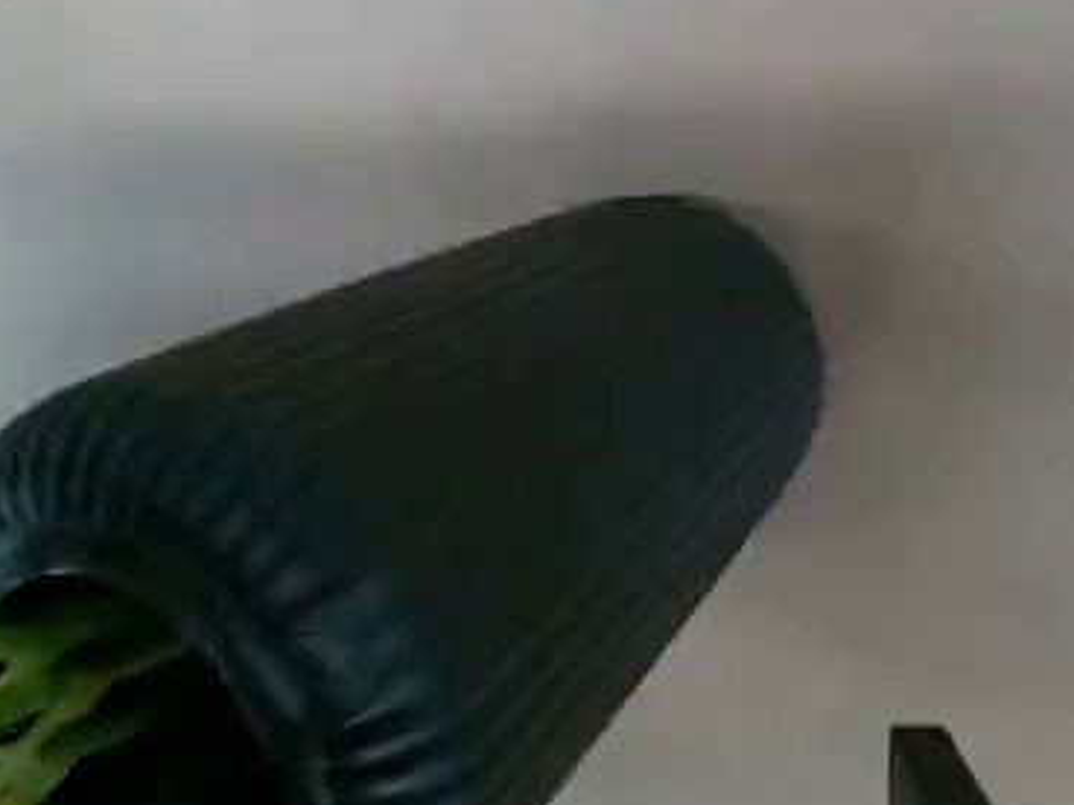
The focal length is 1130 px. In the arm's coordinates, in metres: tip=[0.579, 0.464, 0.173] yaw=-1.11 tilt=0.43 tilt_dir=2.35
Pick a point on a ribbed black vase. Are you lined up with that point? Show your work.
Ribbed black vase: pixel (433, 497)
Spot straight below the gripper: (566, 735)
Error right in the image ≈ -0.019 m
Error up in the image ≈ 0.033 m
Image right, in the arm's axes = (cos(yaw), sin(yaw)) = (cos(-1.11), sin(-1.11)) = (0.445, -0.896)
Image up, in the arm's axes = (-sin(yaw), cos(yaw)) = (0.896, 0.445)
Move = error right × image right + error up × image up = -0.019 × (0.445, -0.896) + 0.033 × (0.896, 0.445) = (0.021, 0.032) m
Goal = tip + move = (0.579, 0.464) + (0.021, 0.032) = (0.600, 0.496) m
Length of the move = √(0.021² + 0.032²) = 0.038 m
Lined up (within 0.02 m)? 0.038 ≥ 0.02, so no
